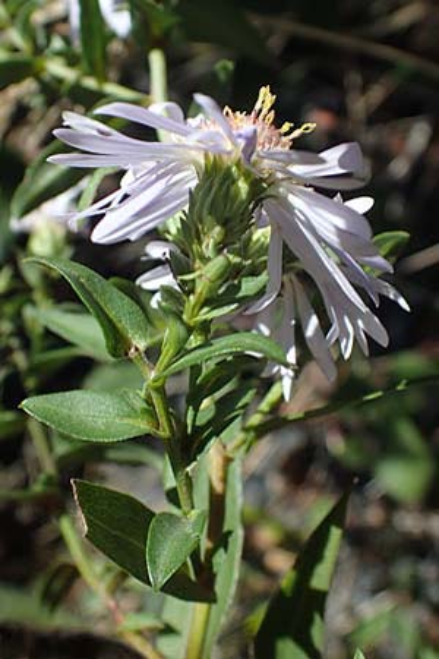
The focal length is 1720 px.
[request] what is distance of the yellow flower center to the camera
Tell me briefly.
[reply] Approximately 0.170 meters.
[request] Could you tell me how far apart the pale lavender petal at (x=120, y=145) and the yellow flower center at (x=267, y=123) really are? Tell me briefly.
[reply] Roughly 0.023 meters in a straight line.
